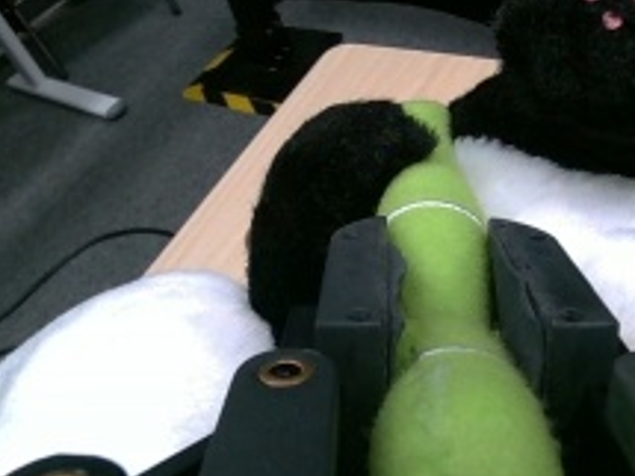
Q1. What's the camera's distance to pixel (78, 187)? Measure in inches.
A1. 67.7 in

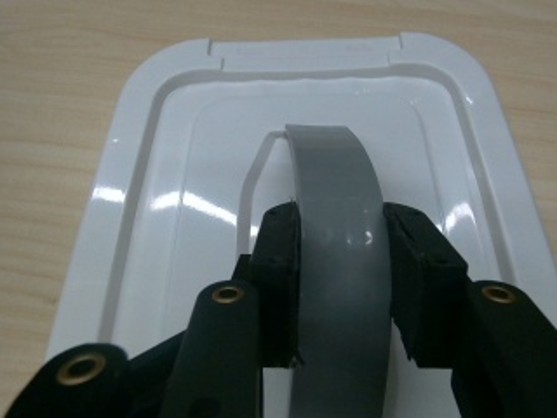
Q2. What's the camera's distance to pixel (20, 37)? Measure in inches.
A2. 8.7 in

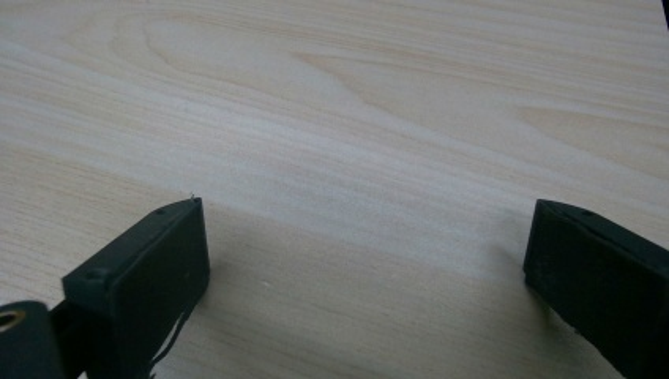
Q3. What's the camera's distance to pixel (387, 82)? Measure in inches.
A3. 5.2 in

